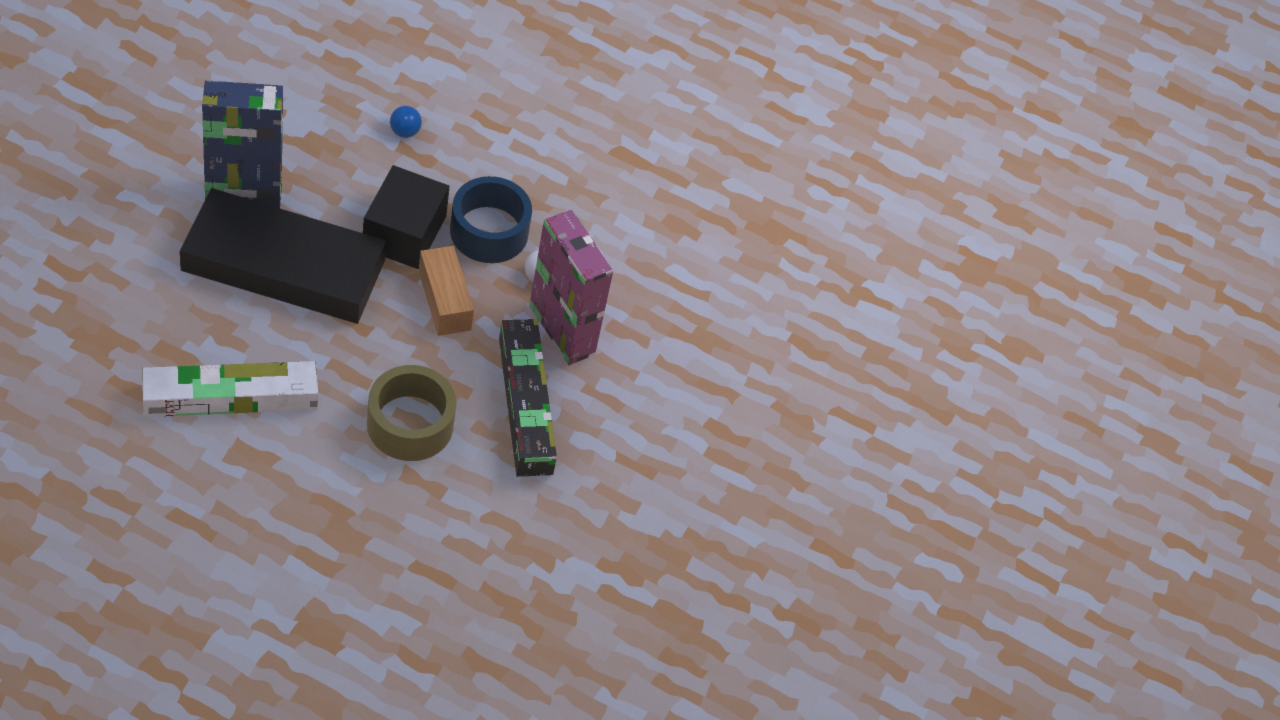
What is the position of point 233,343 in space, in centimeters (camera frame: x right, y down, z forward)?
(-46.8, -1.9, 257.4)

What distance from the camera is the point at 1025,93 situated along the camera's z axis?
2973mm

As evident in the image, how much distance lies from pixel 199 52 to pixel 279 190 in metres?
0.27

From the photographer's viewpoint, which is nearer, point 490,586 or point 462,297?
point 490,586

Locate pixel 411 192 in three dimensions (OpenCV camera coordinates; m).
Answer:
(-0.272, -0.199, 2.656)

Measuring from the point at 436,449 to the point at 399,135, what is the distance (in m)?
0.46

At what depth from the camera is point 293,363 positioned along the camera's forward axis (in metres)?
2.53

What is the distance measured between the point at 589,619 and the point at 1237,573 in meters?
0.76

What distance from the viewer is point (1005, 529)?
2578 mm

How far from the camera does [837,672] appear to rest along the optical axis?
96.13 inches

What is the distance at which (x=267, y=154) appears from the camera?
2.60 m

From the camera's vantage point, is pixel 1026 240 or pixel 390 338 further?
pixel 1026 240

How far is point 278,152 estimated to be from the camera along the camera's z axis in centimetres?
260.0

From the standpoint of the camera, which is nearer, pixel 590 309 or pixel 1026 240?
pixel 590 309

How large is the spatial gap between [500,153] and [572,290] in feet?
1.09

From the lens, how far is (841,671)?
2.44 metres

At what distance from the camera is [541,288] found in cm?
260.7
